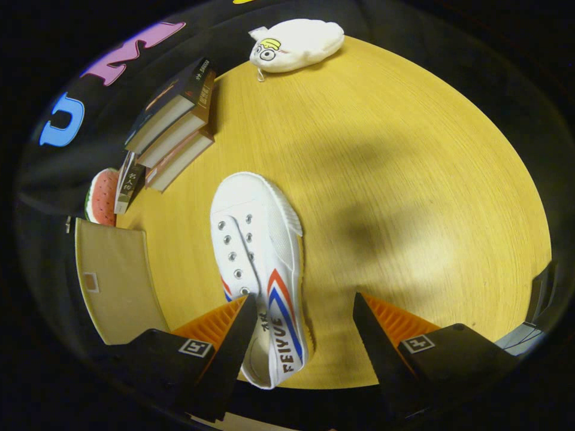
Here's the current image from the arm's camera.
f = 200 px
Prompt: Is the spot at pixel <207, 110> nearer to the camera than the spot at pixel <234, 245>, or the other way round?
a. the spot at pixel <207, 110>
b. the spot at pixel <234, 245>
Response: b. the spot at pixel <234, 245>

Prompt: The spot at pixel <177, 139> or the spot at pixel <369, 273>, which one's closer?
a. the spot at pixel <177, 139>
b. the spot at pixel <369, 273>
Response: b. the spot at pixel <369, 273>

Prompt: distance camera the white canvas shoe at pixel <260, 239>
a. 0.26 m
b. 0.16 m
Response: b. 0.16 m

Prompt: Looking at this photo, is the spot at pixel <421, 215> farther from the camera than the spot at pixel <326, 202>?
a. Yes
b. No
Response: b. No

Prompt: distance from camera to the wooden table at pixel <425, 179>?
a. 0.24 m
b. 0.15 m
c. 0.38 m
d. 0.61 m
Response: b. 0.15 m

